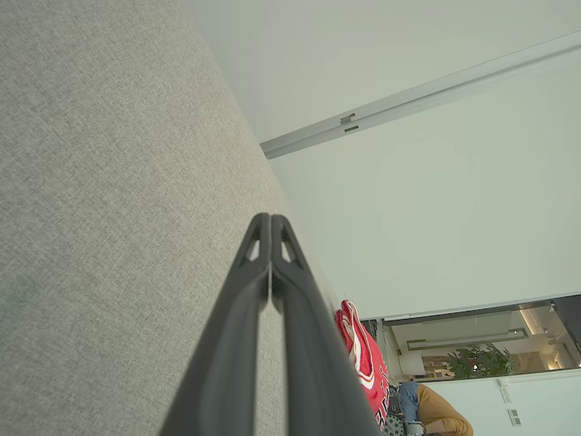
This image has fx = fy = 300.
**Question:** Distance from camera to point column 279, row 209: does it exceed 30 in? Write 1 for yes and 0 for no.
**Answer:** 0

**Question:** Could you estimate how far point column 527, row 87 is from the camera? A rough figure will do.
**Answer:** Close to 65 cm.

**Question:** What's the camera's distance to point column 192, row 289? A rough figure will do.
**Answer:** Around 21 cm.

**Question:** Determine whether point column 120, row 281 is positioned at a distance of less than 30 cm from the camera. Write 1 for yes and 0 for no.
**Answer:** 1

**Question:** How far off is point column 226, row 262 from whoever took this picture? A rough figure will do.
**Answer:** I'd estimate 25 cm.

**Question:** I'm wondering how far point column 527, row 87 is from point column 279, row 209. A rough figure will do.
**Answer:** About 62 cm, straight-line.

